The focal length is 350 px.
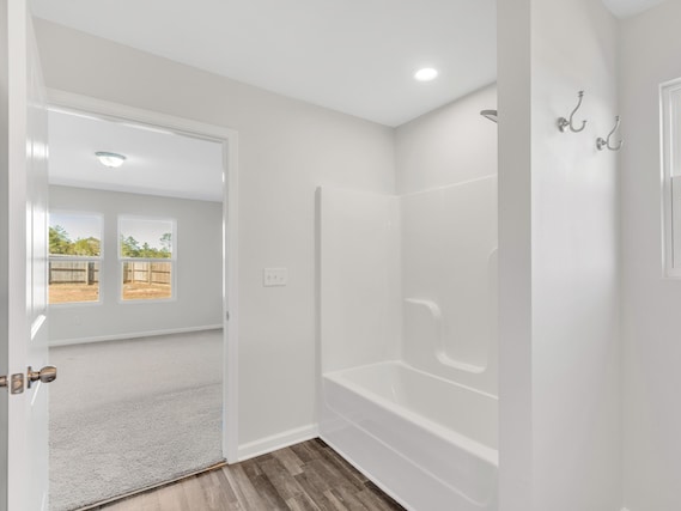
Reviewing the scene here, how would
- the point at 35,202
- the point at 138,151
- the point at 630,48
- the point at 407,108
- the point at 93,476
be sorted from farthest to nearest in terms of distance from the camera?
the point at 138,151, the point at 407,108, the point at 93,476, the point at 630,48, the point at 35,202

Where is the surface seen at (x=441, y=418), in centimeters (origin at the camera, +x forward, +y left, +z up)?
(240, -69, -112)

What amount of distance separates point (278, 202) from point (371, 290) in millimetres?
1001

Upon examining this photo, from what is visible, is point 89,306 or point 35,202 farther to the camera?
point 89,306

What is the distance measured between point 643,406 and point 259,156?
97.5 inches

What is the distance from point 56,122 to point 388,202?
9.84 ft

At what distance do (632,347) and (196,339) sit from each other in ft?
18.8

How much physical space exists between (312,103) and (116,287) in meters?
5.04

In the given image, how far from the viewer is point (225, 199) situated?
7.26 ft

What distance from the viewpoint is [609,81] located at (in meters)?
1.63

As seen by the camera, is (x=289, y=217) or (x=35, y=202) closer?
(x=35, y=202)

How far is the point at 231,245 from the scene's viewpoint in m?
2.19

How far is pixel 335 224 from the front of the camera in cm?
259

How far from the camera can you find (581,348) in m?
1.43

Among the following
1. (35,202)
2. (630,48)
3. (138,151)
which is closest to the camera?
(35,202)

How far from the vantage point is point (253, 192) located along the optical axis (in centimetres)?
229

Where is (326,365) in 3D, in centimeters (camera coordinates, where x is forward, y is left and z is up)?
(253, 10, -80)

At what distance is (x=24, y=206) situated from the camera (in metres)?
0.90

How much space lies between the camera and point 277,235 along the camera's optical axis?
7.84ft

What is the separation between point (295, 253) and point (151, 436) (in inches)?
65.5

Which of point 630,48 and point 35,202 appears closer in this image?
point 35,202

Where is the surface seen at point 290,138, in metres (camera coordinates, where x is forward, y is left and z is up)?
(2.46, 0.35, 0.82)

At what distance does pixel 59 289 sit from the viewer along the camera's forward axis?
5.46 metres
